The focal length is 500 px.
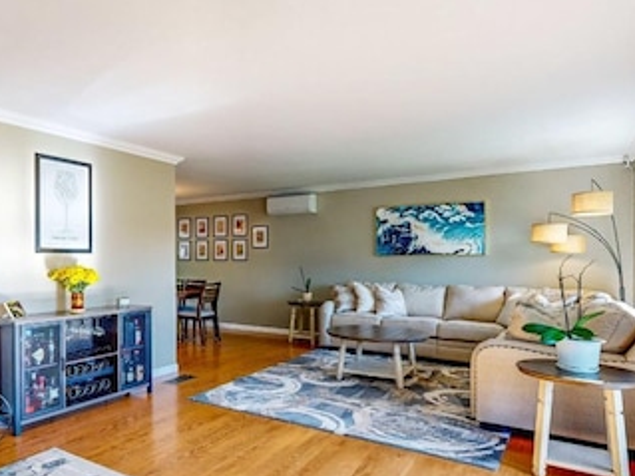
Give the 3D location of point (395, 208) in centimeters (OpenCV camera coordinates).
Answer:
(96, -39, 719)

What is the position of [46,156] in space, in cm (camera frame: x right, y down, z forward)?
(-223, -68, 374)

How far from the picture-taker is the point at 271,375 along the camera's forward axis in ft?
16.4

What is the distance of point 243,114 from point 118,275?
1.98 meters

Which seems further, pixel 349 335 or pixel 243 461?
pixel 349 335

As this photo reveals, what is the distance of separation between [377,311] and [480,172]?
7.00 ft

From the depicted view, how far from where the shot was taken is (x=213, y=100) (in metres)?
3.40

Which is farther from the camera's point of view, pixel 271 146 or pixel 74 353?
pixel 271 146

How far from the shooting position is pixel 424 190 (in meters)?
7.09

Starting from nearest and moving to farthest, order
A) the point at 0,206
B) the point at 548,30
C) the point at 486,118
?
the point at 548,30
the point at 0,206
the point at 486,118

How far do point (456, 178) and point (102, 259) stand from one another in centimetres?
461

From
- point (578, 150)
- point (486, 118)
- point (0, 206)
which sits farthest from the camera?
point (578, 150)

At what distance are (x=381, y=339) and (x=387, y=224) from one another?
2.71m

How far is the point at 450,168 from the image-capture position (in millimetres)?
6477

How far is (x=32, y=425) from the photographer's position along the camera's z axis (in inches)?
124

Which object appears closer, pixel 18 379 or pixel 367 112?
pixel 18 379

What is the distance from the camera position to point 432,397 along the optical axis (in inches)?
176

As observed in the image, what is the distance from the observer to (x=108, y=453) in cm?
283

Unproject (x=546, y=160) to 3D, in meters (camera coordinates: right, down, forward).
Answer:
(2.46, -0.85, 6.36)

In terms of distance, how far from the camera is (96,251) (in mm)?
4215

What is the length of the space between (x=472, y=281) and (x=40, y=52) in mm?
5761

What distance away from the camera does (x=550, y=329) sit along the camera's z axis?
3059 millimetres

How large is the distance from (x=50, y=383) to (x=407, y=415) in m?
2.70
